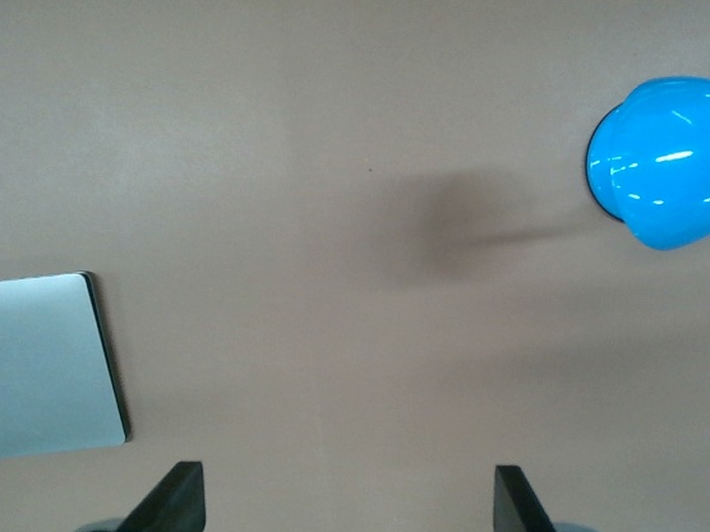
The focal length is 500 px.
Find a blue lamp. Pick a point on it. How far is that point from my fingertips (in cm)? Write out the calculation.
Where the fingertips would meet: at (353, 475), depth ≈ 16.4 cm
Blue lamp: at (687, 152), depth ≈ 31.2 cm
Ahead = object depth - fingertip depth = 31.2 - 16.4 = 14.8 cm
Right of the fingertips ≈ 20.3 cm
Down from the fingertips ≈ -15.1 cm
Total distance = √(ahead² + right² + down²) = √(14.8² + 20.3² + (-15.1)²) = 29.3 cm
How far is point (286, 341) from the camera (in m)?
0.578
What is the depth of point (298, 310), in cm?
57.2
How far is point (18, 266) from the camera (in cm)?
55.2
